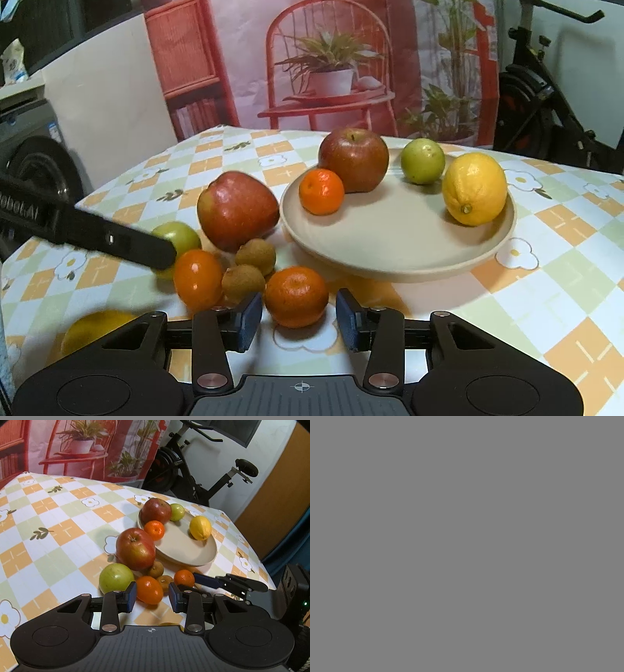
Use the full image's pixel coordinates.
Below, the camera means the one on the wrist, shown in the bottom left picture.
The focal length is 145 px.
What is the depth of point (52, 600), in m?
0.149
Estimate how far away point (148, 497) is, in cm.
42.5
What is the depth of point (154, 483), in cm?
133.4
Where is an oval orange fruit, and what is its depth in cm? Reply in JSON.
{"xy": [149, 590], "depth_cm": 18.3}
